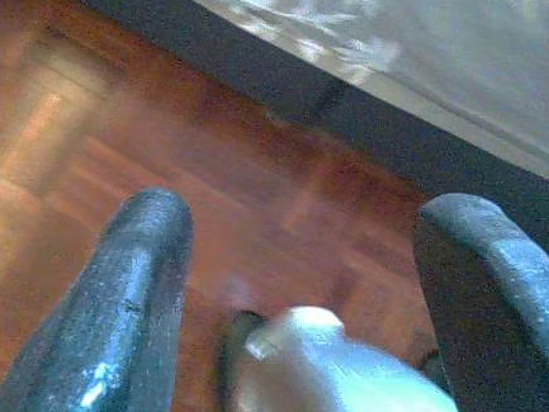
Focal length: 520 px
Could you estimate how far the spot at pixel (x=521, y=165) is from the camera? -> 45.8cm
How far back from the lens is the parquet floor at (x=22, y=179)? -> 64.2cm
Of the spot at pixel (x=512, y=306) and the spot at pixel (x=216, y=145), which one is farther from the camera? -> the spot at pixel (x=216, y=145)
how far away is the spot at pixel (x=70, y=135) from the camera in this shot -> 65.7cm
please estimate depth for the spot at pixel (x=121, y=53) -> 67.3cm
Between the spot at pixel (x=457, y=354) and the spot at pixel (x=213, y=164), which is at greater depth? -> the spot at pixel (x=213, y=164)
